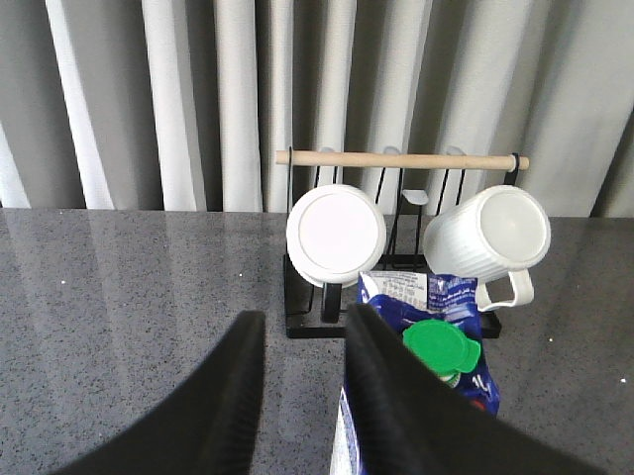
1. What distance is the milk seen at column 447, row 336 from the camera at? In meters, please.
0.235 m
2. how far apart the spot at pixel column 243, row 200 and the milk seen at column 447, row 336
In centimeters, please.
49.3 cm
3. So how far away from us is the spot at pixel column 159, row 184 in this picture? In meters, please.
0.707 m
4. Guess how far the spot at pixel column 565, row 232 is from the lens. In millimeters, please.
710 mm
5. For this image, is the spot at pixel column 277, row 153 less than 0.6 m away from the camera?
yes
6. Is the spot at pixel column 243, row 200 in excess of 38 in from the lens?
no
